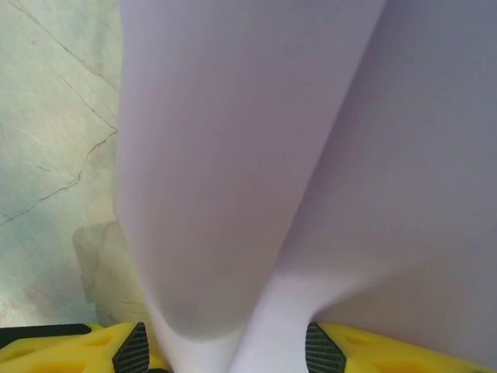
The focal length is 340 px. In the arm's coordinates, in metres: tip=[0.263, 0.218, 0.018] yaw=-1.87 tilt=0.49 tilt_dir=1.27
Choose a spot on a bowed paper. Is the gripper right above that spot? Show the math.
Bowed paper: pixel (236, 157)
Spot straight below the gripper: (245, 314)
Error right in the picture ~ -0.001 m
Error up in the picture ~ 0.049 m
Picture right, in the arm's axes = (cos(yaw), sin(yaw)) = (cos(-1.87), sin(-1.87)) = (-0.295, -0.956)
Picture up, in the arm's axes = (-sin(yaw), cos(yaw)) = (0.956, -0.295)
Move = error right * picture right + error up * picture up = -0.001 * (-0.295, -0.956) + 0.049 * (0.956, -0.295) = (0.047, -0.013) m
Goal = tip + move = (0.263, 0.218) + (0.047, -0.013) = (0.310, 0.205) m
Distance to move = sqrt(0.047**2 + (-0.013)**2) = 0.049 m
Lined up (within 0.02 m)? 0.049 >= 0.02, so no
